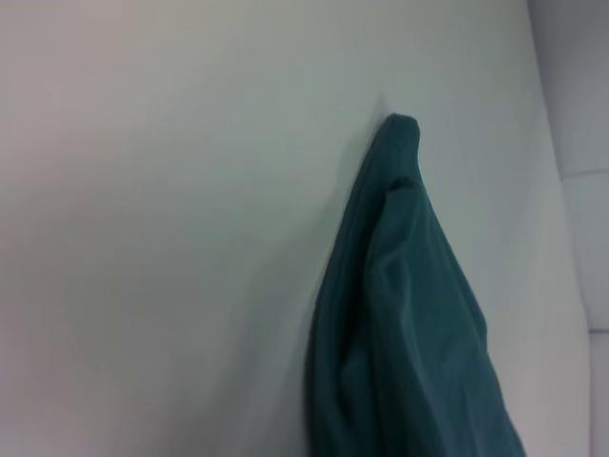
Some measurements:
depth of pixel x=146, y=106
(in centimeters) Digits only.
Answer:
15
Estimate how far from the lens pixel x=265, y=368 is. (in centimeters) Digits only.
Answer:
18
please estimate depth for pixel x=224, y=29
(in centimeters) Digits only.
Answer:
18
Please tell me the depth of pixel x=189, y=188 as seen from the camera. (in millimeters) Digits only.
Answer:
160
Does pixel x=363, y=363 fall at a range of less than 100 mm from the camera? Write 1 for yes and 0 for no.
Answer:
0
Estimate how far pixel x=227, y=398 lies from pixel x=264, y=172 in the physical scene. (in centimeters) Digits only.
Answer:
7
